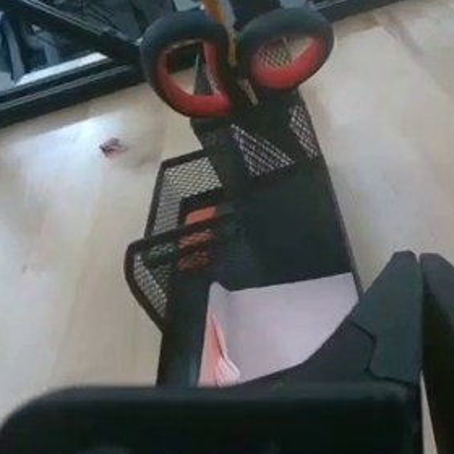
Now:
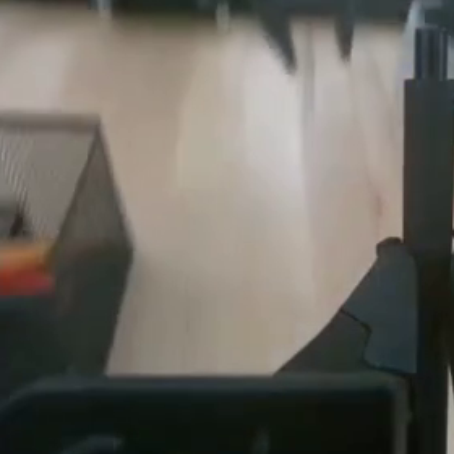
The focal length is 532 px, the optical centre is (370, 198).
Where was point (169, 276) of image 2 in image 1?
[362, 171]
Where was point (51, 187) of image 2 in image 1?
hidden
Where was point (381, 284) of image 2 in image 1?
on the gripper
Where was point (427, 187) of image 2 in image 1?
moved
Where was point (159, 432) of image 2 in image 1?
on the gripper
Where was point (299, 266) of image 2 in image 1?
out of view
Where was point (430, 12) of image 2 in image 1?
out of view
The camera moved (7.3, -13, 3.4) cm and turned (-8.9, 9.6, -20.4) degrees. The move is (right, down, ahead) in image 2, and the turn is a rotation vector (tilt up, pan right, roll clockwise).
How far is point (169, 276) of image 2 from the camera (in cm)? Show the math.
Match in image 1: (362, 171)
Lens distortion: small
Corrected for the turn = (362, 171) rotated by (8.9, -9.6, 20.4) degrees = (298, 70)
Shift in y = 70 − 276 = -206 px
Pixels from centre = 70 − 198 = -128 px
Depth = (focal length × move down − pixels from centre × move ahead) ÷ shift = (532 × (-13) − (-128) × 3.4) ÷ (-206) = (-6916 − (-435.2)) ÷ (-206) = -6480.8 ÷ (-206) = 31.5 cm
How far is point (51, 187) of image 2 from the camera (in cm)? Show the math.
Match in image 1: hidden, so can't triangulate
Estimated depth ≈ 27.3 cm
